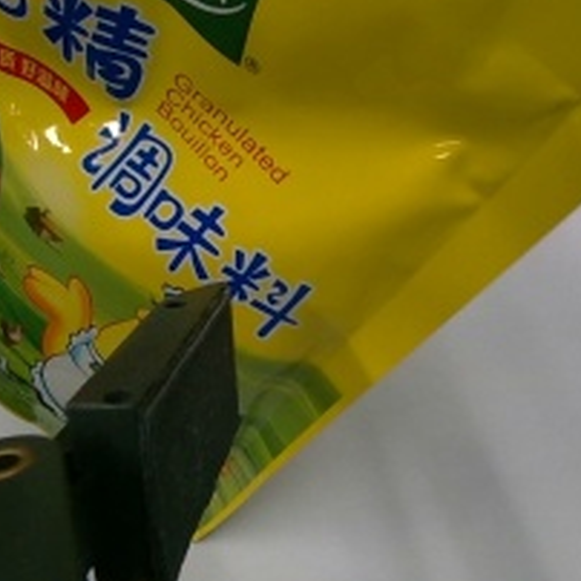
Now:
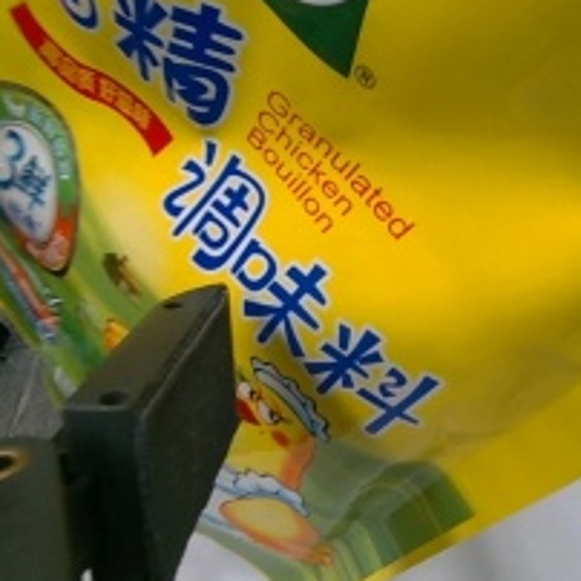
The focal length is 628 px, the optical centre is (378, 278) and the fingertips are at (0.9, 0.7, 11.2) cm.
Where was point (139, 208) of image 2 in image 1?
[59, 168]
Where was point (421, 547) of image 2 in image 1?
[302, 435]
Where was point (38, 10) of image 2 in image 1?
out of view
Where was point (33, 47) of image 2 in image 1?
out of view
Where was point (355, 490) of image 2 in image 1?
[250, 393]
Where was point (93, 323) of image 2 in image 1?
[13, 272]
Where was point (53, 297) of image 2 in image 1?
out of view
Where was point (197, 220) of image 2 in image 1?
[112, 176]
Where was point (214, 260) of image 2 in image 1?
[129, 207]
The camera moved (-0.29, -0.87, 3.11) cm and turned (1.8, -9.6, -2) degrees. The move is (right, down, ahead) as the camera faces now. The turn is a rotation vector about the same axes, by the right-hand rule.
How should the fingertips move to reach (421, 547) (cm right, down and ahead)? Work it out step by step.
In image 1: (302, 435)
Lens distortion: small
With the camera's turn undone = (302, 435) rotated by (-1.8, 9.6, 2) degrees = (402, 454)
Shift in y = 454 - 547 = -93 px
Pixels from centre = 454 - 278 = 176 px
Depth = (focal length × move down - pixels from centre × move ahead) / shift = (628 × (-0.87) - 176 × 3.11) / (-93) = (-546.36 - 547.36) / (-93) = -1093.72 / (-93) = 11.8 cm
Right of the camera = (x - centre x) × depth / focal length = (421 - 378) × 11.8 / 628 = 0.8 cm
Down from the camera = (y - centre y) × depth / focal length = (547 - 278) × 11.8 / 628 = 5.1 cm
From the fingertips = (right, down, depth) - fingertips = (0.8, 5.1, 11.8) - (0.9, 0.7, 11.2) = (-0.1, 4.4, 0.6) cm
If I closed now, would that point be between the fingertips? no
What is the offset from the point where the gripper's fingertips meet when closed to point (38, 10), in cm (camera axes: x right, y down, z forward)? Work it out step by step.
In image 1: out of view, so can't triangulate
Depth by eye ≈ 11.7 cm
Right of the camera = (x - centre x) × depth / focal length = (38 - 378) × 11.7 / 628 = -6.3 cm
Down from the camera = (y - centre y) × depth / focal length = (10 - 278) × 11.7 / 628 = -5.0 cm
From the fingertips = (right, down, depth) - fingertips = (-6.3, -5.0, 11.7) - (0.9, 0.7, 11.2) = (-7.2, -5.7, 0.5) cm
If I closed now, would that point be between the fingertips? no
